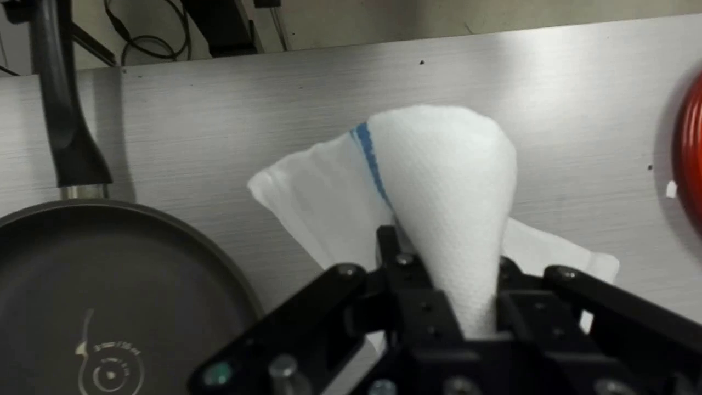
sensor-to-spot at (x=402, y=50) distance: 409mm
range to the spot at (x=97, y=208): 347mm
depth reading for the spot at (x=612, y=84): 413mm
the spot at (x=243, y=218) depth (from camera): 395mm
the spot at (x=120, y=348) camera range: 378mm
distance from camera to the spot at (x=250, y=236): 394mm
